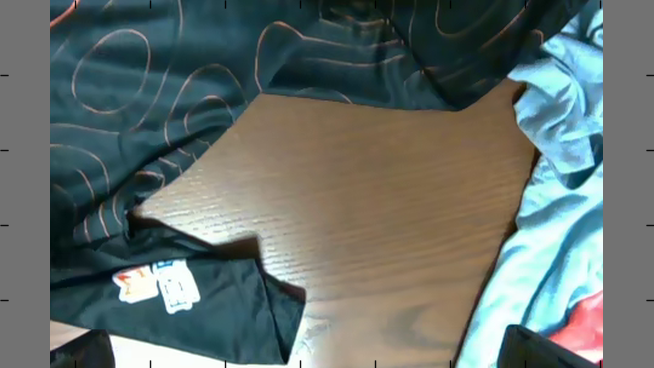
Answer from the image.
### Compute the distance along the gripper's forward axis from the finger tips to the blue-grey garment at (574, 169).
183 mm

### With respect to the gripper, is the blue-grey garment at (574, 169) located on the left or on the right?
right

